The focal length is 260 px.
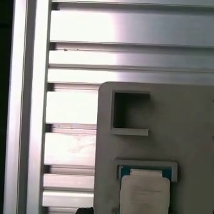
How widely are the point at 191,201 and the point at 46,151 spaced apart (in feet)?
0.480

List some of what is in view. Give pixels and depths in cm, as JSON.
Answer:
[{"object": "grey plastic fixture", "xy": [204, 170], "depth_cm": 22.6}]

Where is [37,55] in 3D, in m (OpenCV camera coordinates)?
(-0.067, -0.051, 0.260)

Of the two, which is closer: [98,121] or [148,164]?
[148,164]

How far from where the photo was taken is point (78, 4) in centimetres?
25.9

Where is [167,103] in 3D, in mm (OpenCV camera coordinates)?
(56, -3, 234)

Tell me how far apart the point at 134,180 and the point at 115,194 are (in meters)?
0.028

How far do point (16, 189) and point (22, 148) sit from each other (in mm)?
40

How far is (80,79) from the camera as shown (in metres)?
0.254

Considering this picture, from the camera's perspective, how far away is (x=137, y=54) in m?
0.248

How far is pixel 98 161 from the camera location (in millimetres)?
238

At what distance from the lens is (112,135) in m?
0.239

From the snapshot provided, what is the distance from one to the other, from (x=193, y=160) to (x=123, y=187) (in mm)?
69

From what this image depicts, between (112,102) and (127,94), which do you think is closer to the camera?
(112,102)

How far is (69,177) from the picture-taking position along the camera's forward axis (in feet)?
0.821

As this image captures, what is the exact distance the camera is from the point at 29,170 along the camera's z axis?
0.254m

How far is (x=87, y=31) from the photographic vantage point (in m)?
0.255

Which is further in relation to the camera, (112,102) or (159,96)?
(159,96)
